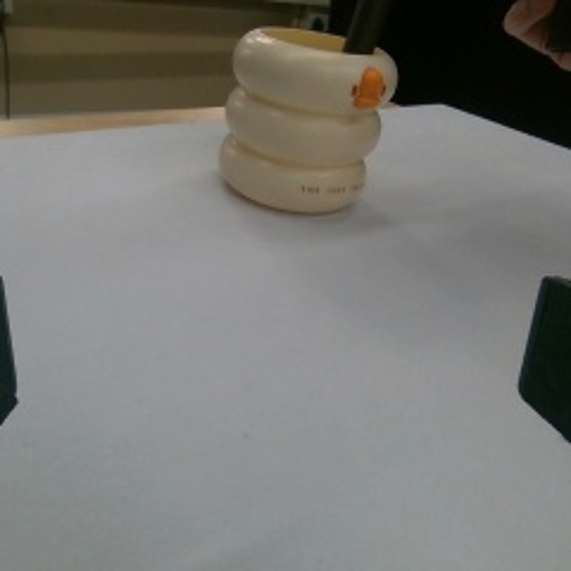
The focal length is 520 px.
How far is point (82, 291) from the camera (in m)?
0.236
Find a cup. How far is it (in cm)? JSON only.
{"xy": [303, 117], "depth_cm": 30.0}
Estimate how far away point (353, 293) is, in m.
0.262
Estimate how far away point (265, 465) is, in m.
0.169
